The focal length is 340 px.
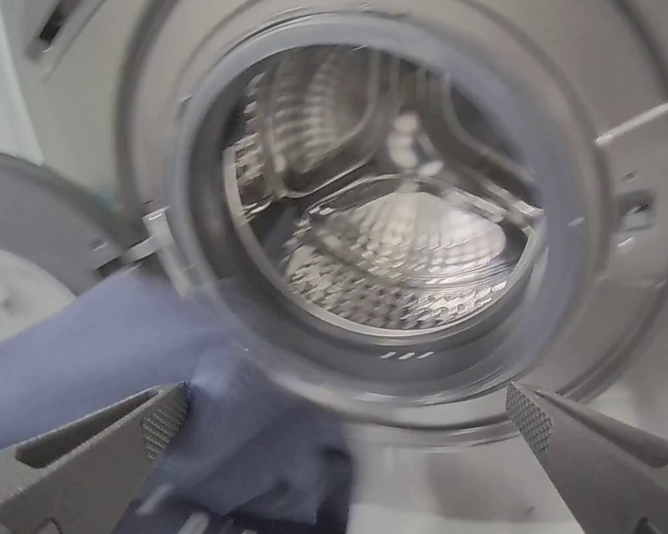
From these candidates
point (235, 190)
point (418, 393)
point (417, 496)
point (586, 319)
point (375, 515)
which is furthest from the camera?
point (375, 515)

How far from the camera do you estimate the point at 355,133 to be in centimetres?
47.6

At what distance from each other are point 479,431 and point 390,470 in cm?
15.2

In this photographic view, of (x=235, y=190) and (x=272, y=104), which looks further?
(x=272, y=104)

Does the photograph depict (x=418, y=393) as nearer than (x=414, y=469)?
Yes

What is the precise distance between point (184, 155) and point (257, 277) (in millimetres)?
168

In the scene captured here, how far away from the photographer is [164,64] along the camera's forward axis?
8.42 inches

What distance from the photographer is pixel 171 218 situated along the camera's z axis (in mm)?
301

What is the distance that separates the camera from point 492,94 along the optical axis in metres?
0.15

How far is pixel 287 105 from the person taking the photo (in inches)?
19.74

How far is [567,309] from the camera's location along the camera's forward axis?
19.5cm

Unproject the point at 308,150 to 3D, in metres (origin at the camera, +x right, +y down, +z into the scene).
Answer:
(-0.043, -0.191, 0.539)

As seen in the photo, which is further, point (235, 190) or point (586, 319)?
point (235, 190)

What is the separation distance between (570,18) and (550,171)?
0.256 feet

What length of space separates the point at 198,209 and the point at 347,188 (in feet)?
0.98

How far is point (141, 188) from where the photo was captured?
299mm

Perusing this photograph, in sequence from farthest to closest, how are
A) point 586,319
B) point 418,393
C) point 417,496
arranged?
point 417,496 → point 418,393 → point 586,319

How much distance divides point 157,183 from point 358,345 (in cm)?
26.1

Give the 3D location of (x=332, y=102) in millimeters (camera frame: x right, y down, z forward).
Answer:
(-2, -244, 467)

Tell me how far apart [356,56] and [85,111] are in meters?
0.35

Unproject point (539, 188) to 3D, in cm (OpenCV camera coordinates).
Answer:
(11.2, -4.0, 16.4)

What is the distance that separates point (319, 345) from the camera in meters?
0.37

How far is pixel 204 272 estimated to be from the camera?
322mm
